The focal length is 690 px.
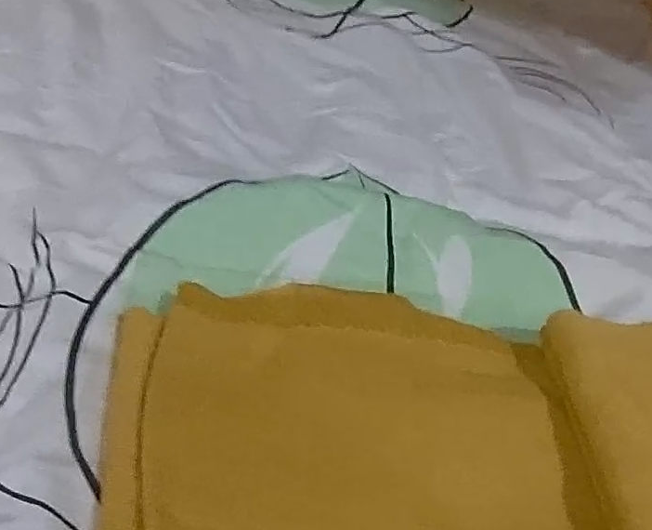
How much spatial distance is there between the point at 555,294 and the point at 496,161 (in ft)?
0.41

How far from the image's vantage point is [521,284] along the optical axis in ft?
1.03

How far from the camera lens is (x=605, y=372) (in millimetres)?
256

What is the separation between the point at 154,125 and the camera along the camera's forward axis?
0.37 m

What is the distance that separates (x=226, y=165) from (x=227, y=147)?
0.02m

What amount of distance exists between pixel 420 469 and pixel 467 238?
0.440 feet

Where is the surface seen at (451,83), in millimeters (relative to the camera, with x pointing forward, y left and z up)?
(483, -85, 133)

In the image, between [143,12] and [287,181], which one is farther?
[143,12]

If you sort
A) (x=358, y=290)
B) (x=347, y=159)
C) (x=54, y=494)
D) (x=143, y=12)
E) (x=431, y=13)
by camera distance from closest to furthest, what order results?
(x=54, y=494)
(x=358, y=290)
(x=347, y=159)
(x=143, y=12)
(x=431, y=13)

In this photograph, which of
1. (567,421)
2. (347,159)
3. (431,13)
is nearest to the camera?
(567,421)

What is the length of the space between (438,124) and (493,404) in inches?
9.05

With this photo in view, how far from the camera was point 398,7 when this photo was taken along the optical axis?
58.0cm

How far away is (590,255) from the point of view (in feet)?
1.09

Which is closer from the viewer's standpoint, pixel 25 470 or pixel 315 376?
pixel 25 470

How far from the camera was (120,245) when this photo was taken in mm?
296

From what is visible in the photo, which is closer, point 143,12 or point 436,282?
point 436,282

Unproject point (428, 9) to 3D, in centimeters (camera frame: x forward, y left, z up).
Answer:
(60.3, -8.3, 23.7)

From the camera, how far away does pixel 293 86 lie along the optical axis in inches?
17.45

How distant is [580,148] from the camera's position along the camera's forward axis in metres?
0.45

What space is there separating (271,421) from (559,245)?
183mm

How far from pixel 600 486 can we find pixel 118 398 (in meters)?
0.17

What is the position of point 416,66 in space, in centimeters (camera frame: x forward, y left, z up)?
(49.5, -6.1, 14.8)

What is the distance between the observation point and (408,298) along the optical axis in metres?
0.31
